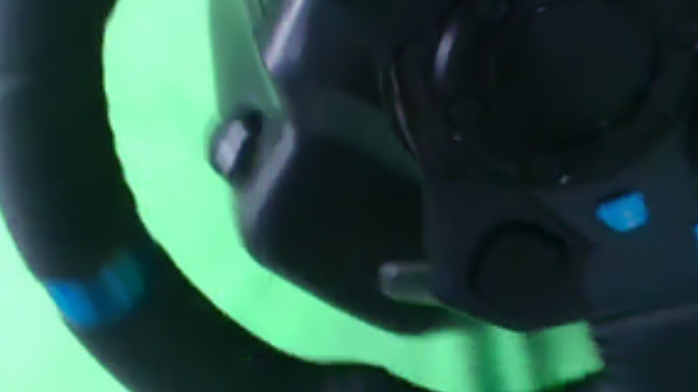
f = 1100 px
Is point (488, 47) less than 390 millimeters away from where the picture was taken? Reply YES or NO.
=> YES
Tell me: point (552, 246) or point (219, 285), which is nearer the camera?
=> point (552, 246)
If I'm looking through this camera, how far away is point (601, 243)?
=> roughly 297 millimeters
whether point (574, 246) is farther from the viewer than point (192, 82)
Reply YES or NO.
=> NO
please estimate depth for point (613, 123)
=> roughly 275 millimeters
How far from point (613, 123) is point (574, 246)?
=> roughly 39 millimeters
